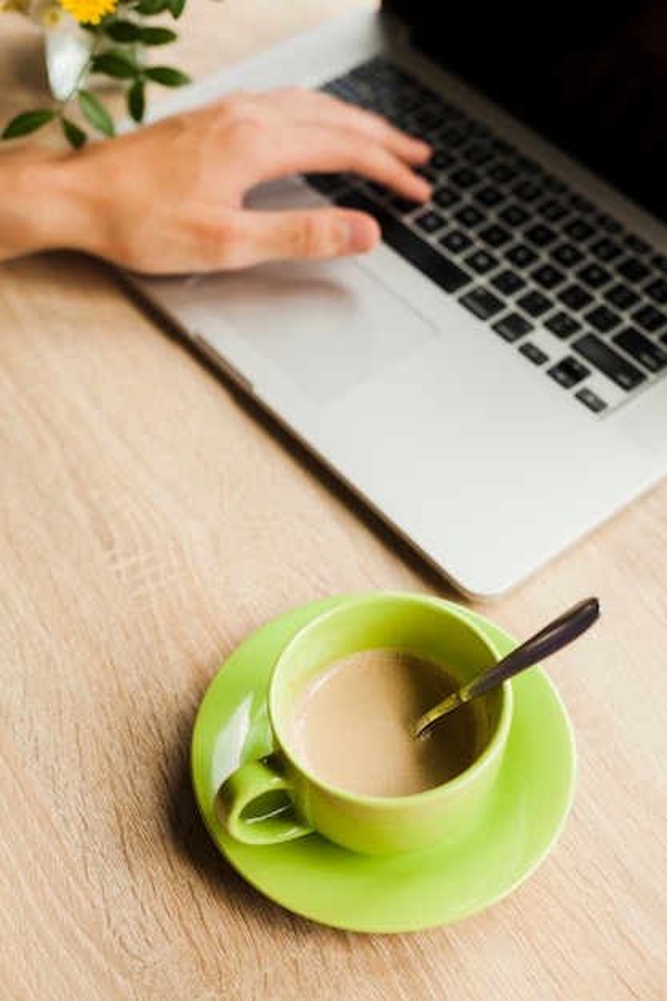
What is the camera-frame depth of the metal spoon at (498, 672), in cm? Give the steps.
Opposite edges: (414, 735), (600, 605)
Real span across the view ≈ 10.9 cm
Apparent span = sqrt((600 - 414)^2 + (735 - 605)^2) = 227 px
Focal length ≈ 1120 px
Distance = focal length * real span / apparent span = 1120 * 10.9 / 227 = 53.8 cm
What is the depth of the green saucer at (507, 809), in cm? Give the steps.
Opposite edges: (191, 765), (575, 765)
Real span across the view ≈ 20.0 cm
Apparent span = 575 - 191 = 384 px
Distance = focal length * real span / apparent span = 1120 * 20.0 / 384 = 58.3 cm
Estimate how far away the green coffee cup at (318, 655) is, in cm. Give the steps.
Opposite edges: (221, 785), (492, 783)
Real span across the view ≈ 14.0 cm
Apparent span = sqrt((492 - 221)^2 + (785 - 783)^2) = 271 px
Distance = focal length * real span / apparent span = 1120 * 14.0 / 271 = 57.9 cm
